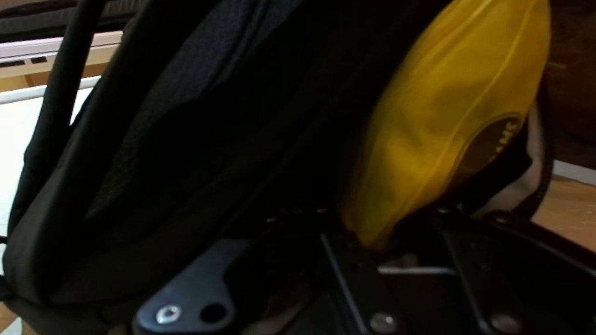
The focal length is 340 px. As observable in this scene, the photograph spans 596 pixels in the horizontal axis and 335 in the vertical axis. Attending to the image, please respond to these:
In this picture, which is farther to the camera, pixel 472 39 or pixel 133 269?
pixel 133 269

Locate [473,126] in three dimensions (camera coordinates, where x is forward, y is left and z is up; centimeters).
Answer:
(9.7, -5.0, 1.2)

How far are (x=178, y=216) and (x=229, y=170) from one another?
2.7 centimetres

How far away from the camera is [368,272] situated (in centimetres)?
8.5

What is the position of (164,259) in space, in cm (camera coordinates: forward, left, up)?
(12.6, 5.0, -3.4)

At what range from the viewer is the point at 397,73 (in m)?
0.103

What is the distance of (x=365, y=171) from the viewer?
11.4 centimetres

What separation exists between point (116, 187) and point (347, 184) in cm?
8.7

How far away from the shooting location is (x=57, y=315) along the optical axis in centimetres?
13.1

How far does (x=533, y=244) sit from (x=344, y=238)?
0.060 metres

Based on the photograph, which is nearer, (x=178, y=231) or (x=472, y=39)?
(x=472, y=39)

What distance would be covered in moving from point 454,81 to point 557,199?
0.218 m

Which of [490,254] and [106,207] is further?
[106,207]

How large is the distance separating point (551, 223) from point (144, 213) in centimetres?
25.7

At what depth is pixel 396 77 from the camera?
0.103 metres

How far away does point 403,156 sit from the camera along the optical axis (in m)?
0.105

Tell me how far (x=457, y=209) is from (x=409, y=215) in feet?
0.089

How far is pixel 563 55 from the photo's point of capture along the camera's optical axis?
0.236 meters

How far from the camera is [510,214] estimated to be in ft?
0.403

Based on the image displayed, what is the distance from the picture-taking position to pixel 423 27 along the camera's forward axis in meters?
0.098

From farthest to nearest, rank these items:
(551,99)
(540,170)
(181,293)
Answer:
(551,99)
(540,170)
(181,293)

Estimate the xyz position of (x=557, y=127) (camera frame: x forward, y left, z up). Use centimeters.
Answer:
(25.2, -19.0, 3.0)

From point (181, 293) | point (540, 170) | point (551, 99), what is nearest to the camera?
point (181, 293)
